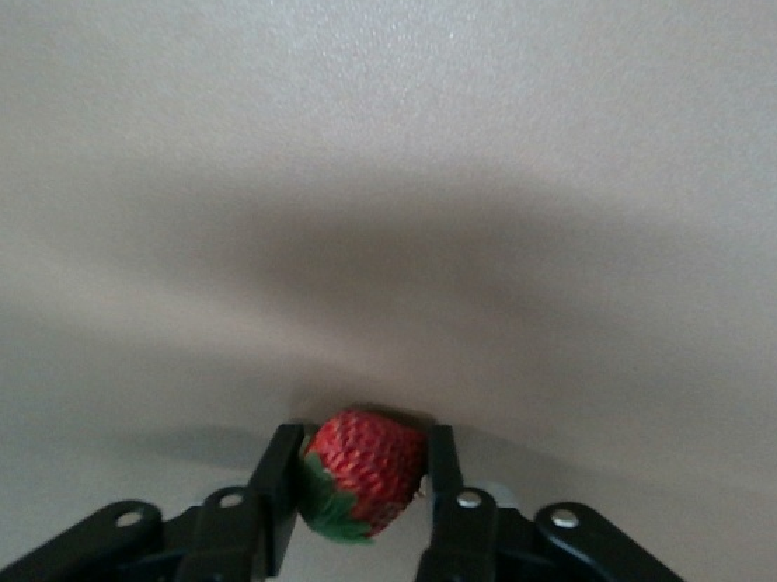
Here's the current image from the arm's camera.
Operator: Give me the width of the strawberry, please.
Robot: 3.0 cm, roughly.
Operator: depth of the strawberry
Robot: 13.6 cm.
